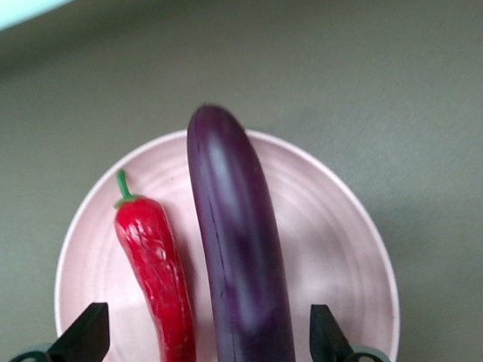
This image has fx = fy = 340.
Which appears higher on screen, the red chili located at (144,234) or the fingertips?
In the image, the red chili located at (144,234) appears higher than the fingertips.
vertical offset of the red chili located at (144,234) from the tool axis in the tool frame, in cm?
The gripper should go 2.9 cm up.
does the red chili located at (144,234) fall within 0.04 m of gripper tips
no
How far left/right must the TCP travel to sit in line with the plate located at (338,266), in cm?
7.1 cm right, roughly.
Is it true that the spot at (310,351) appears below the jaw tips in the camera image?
Yes.
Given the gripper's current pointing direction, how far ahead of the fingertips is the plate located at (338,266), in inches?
1.3 in in the pointing direction.
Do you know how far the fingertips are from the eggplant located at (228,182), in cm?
About 6.3 cm.
